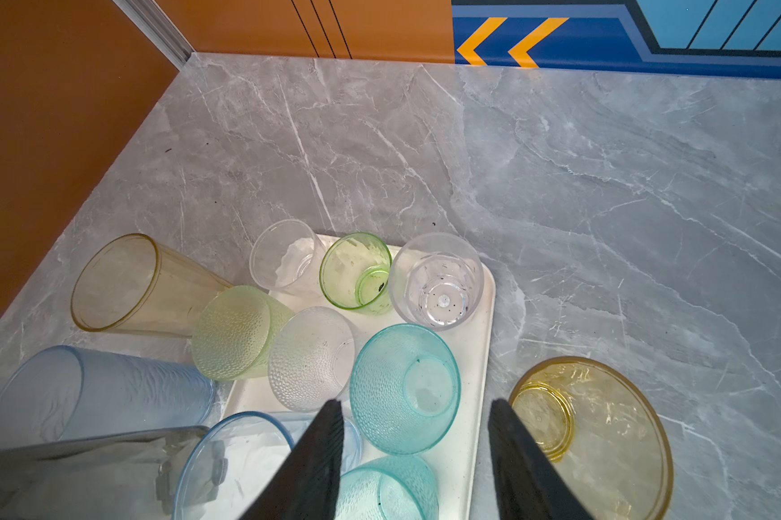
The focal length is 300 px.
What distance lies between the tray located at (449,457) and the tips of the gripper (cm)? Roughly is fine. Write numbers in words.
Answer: Twenty-four centimetres.
